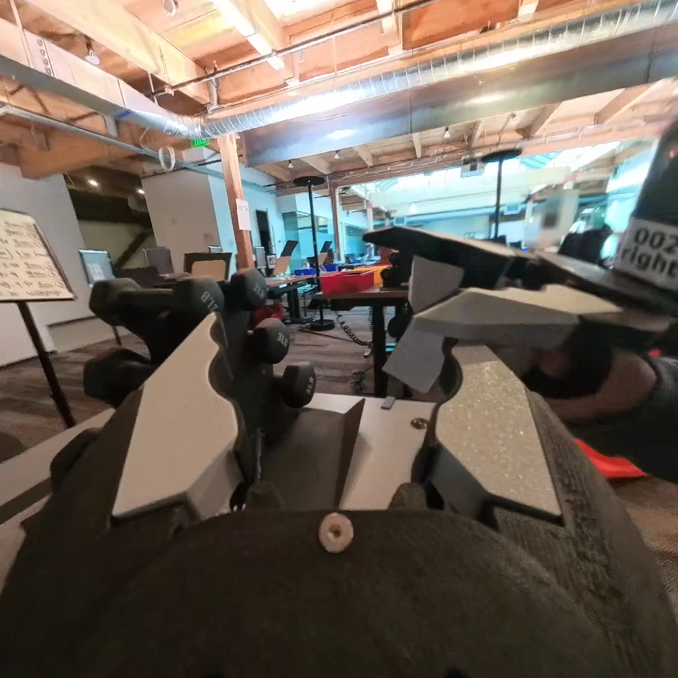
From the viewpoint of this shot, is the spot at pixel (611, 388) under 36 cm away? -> yep
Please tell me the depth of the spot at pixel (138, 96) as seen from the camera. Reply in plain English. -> Its depth is about 312.8 cm.
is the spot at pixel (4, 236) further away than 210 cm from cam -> nope
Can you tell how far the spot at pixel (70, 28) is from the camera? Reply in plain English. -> The spot at pixel (70, 28) sits about 294.9 cm away.
